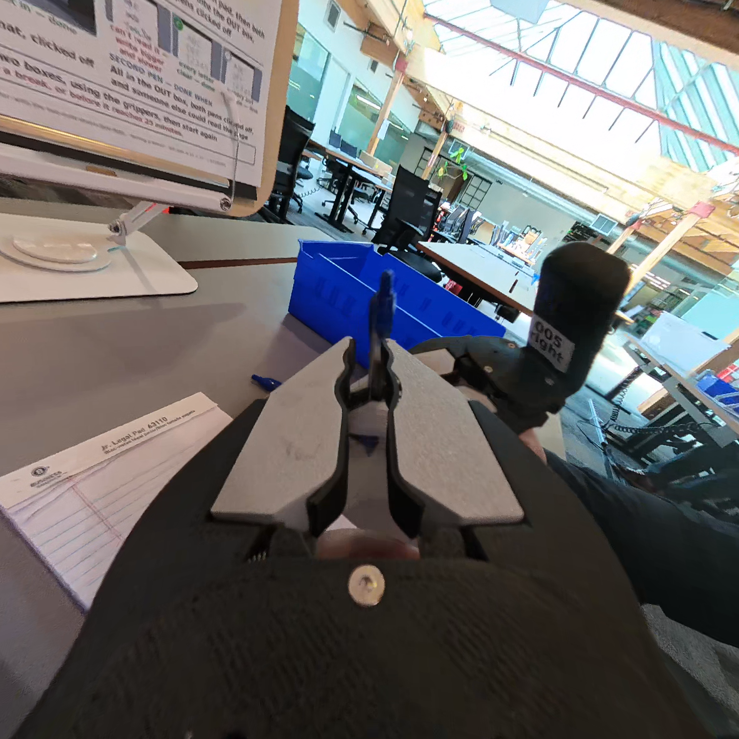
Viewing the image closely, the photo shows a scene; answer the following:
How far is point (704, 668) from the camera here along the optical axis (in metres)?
1.279

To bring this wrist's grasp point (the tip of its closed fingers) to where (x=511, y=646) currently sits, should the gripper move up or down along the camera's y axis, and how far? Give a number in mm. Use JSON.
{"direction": "down", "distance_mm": 53}

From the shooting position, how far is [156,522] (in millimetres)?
62

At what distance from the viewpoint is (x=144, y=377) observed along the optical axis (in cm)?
26.1

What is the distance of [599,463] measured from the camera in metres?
2.272

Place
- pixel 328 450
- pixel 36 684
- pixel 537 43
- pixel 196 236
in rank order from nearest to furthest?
1. pixel 328 450
2. pixel 36 684
3. pixel 196 236
4. pixel 537 43

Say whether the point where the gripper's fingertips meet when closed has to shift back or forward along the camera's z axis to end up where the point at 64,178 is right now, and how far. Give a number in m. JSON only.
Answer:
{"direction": "forward", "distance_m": 0.062}

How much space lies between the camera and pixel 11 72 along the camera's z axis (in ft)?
0.615

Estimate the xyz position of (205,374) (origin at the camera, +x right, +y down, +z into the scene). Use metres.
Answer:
(-0.154, 0.005, 0.292)

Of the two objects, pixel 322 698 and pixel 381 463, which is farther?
pixel 381 463

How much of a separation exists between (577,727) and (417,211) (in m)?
2.891

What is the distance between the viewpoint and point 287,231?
74.5 centimetres

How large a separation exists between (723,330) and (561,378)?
6.025 meters

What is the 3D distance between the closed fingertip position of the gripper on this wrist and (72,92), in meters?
0.271

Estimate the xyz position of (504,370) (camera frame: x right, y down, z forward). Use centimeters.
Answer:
(9.3, 0.1, 21.5)

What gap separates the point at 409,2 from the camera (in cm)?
492.0

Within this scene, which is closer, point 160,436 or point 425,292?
point 160,436

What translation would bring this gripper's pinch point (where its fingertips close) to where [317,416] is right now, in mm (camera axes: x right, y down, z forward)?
(-14, 28, -64)

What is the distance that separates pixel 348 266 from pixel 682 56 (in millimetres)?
6113

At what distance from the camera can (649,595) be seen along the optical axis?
1.054 feet

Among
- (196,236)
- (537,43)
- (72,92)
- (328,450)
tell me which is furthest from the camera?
(537,43)

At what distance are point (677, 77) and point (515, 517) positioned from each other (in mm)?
6675

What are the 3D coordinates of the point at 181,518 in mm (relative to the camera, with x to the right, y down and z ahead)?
(-38, 30, 63)

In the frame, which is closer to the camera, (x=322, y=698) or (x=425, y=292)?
(x=322, y=698)

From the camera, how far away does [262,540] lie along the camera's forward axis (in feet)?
0.200

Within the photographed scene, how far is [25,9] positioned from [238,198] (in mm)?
170

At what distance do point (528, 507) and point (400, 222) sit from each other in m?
2.392
